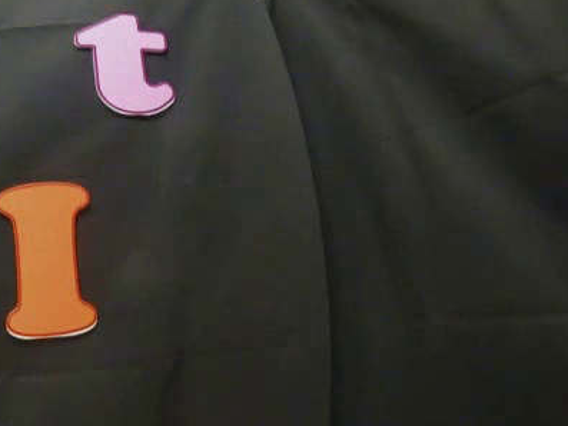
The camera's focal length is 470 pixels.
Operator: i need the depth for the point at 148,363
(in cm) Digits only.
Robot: 71.6
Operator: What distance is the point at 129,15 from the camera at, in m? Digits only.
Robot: 0.877
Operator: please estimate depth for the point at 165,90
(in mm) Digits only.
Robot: 864
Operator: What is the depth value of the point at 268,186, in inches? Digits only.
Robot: 35.6
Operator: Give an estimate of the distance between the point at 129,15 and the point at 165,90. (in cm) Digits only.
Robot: 23.1
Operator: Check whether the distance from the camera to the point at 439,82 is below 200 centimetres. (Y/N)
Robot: Y
